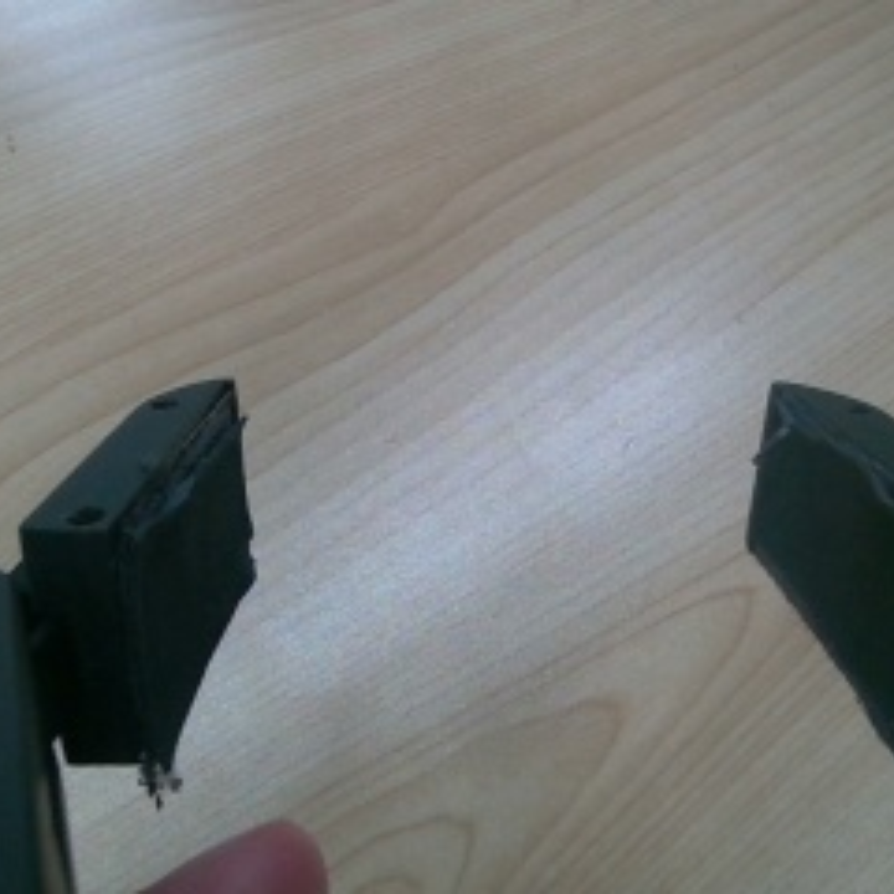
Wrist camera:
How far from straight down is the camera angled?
27 degrees
